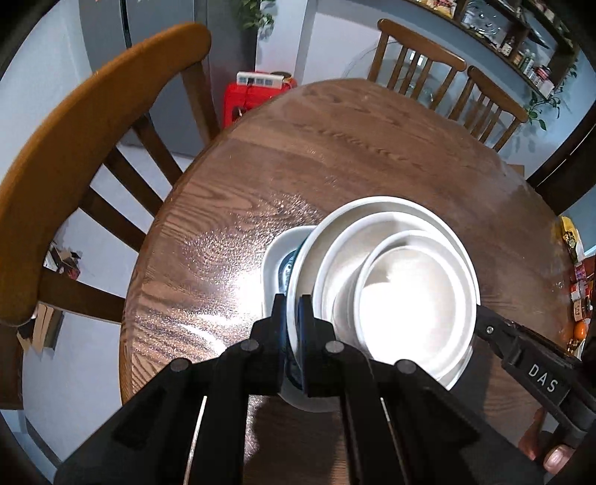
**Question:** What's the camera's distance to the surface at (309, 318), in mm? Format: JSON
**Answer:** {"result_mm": 98}

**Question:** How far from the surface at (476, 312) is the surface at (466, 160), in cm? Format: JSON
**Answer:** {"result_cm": 36.2}

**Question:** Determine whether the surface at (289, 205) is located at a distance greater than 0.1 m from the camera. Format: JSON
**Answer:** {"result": true}

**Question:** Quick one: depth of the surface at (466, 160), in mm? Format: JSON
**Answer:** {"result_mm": 335}

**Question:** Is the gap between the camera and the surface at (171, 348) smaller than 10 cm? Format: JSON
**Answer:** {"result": false}

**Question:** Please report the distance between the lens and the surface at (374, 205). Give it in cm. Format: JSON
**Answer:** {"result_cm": 13.8}

